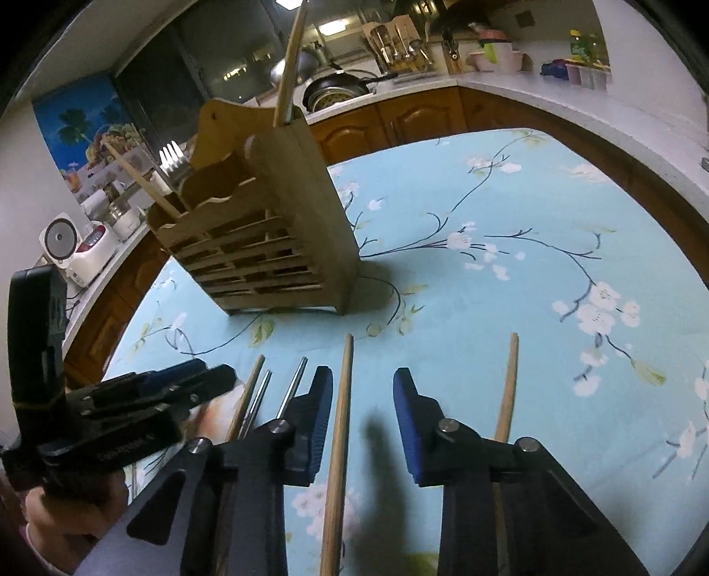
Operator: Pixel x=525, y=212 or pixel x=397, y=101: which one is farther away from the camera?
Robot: It would be pixel x=397, y=101.
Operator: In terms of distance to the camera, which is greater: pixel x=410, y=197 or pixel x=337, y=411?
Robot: My answer is pixel x=410, y=197.
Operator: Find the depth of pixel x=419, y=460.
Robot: It's about 6.8 centimeters away.
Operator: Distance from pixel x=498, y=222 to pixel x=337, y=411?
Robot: Just about 19.8 centimeters.
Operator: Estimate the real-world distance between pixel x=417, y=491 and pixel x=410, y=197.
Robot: Around 27.1 centimeters, point to point.
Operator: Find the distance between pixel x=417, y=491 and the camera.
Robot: Pixel x=417, y=491 sits about 10.7 centimeters away.
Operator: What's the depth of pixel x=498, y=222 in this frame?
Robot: Around 20.8 centimeters.
